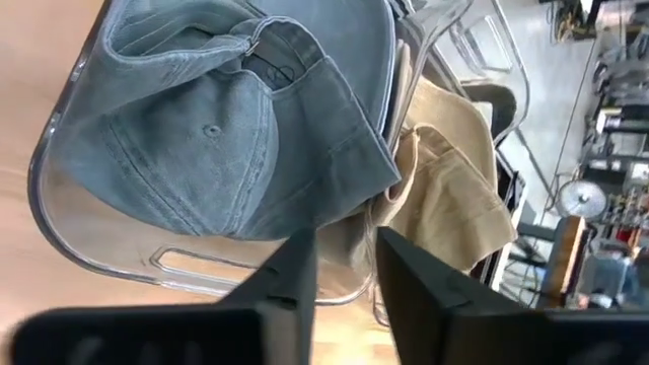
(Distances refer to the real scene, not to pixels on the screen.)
Q1. Length of the straight line joining the spot at 617,118 and the spot at 610,282?
A1. 3.989 m

Q2. Please report the distance between the lens and the spot at 617,118.
A2. 4.264 m

Q3. Ranking the spot at 343,168 and the spot at 273,274 by distance from the camera, which comes out farther?
A3. The spot at 343,168

